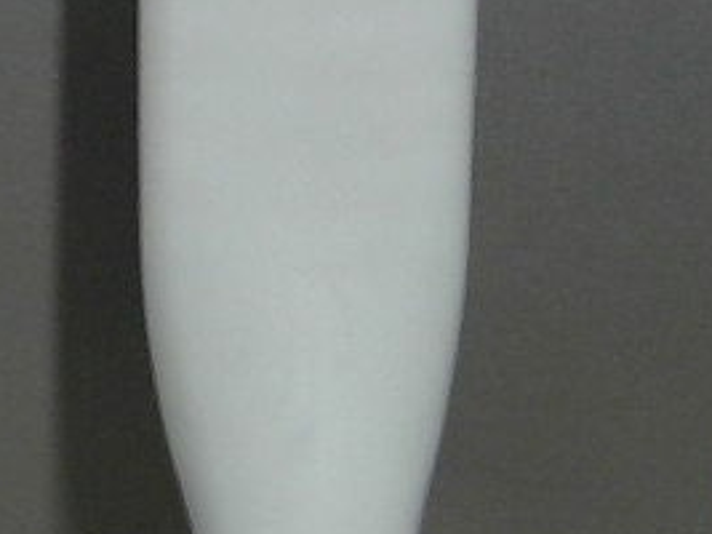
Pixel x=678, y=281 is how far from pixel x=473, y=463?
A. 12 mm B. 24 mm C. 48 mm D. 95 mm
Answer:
C
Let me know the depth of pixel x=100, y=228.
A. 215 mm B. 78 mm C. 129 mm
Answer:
A
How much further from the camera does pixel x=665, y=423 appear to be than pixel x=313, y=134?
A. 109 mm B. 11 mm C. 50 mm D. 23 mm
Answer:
A
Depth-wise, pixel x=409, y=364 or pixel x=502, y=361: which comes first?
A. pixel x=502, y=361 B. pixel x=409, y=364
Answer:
B
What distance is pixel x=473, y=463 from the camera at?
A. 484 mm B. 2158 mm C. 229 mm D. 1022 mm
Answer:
C
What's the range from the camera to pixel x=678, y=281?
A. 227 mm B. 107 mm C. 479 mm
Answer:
A
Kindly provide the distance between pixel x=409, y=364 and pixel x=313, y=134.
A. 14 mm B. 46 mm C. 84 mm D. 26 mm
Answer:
D
